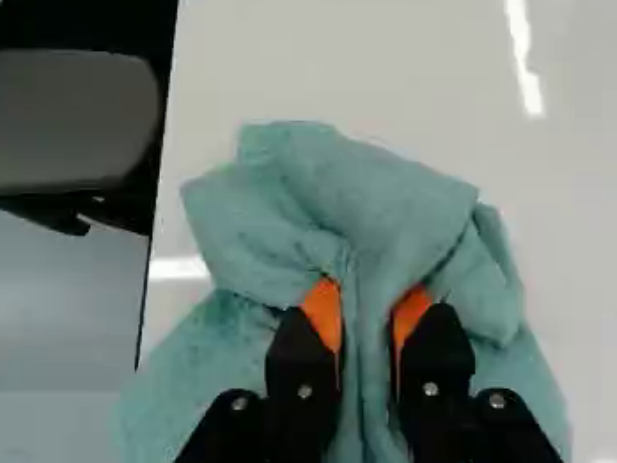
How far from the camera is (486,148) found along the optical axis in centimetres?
23.3

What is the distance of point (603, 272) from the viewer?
20.3 cm

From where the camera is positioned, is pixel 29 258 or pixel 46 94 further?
pixel 29 258

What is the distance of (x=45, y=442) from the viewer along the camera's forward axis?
39.06 inches

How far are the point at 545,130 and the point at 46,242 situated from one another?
1.18m

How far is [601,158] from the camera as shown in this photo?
0.22 metres

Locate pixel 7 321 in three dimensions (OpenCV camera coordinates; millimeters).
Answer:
(-688, 209, 1079)

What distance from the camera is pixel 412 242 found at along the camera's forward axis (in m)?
0.16

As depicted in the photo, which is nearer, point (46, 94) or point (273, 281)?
point (273, 281)

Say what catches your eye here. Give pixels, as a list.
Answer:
- green towel (374, 204)

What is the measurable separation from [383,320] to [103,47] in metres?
0.57

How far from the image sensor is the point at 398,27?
0.27 meters

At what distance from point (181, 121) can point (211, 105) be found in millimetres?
20

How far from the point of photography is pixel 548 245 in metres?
0.21

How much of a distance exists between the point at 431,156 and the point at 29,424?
1.12 meters

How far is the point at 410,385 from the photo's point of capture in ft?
0.42

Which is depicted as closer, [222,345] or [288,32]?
[222,345]

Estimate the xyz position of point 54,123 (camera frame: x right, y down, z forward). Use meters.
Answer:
(-0.147, -0.064, 0.268)
